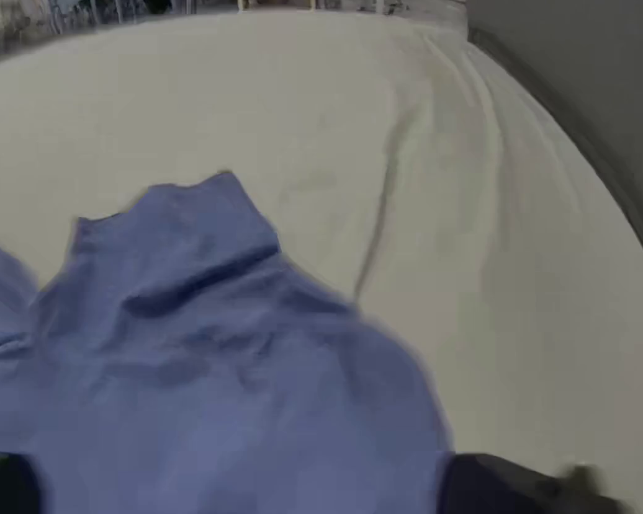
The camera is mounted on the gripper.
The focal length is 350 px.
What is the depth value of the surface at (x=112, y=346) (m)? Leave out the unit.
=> 0.218
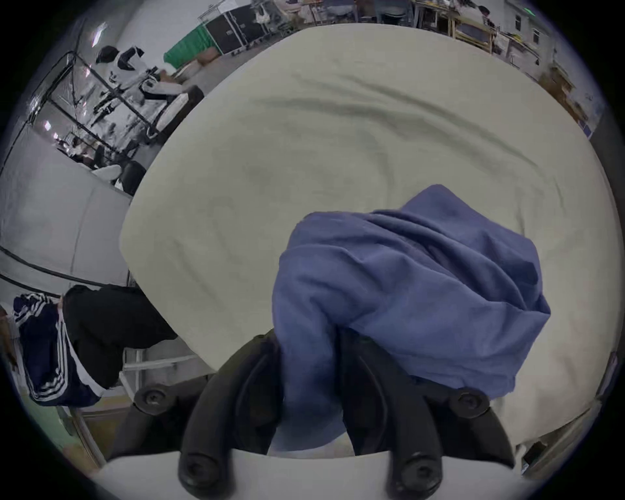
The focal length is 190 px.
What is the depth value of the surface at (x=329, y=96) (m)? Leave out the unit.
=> 0.226
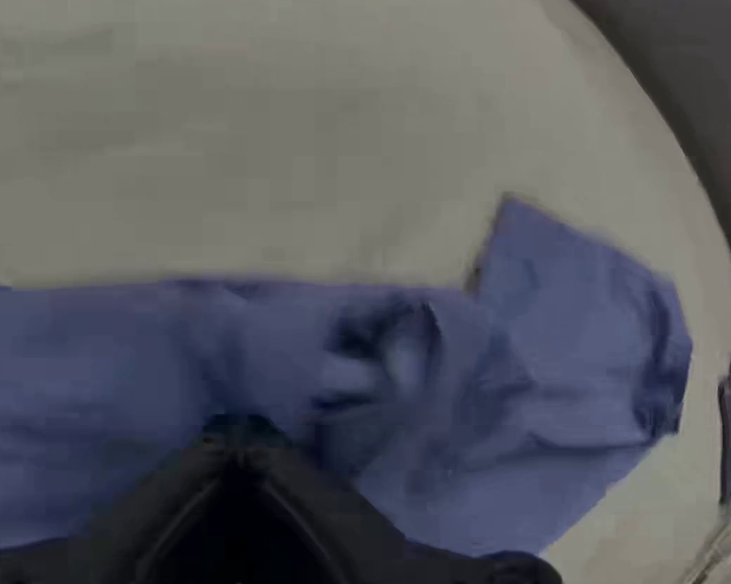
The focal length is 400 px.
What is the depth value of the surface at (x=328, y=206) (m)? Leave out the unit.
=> 0.176
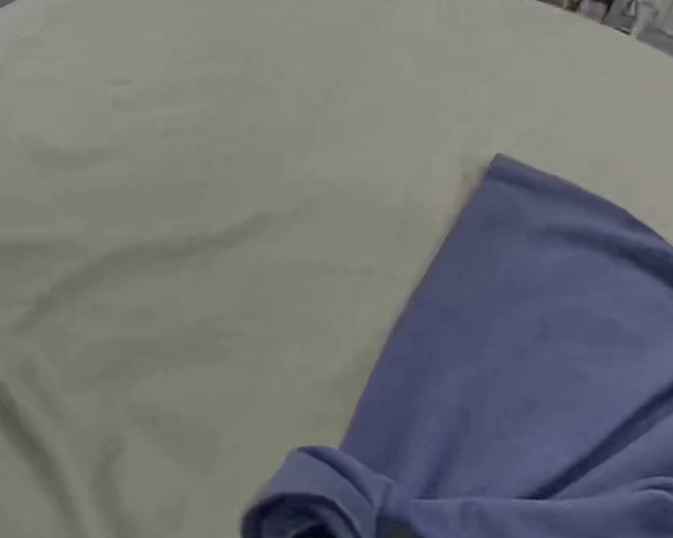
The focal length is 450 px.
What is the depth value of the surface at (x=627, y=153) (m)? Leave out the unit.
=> 0.424
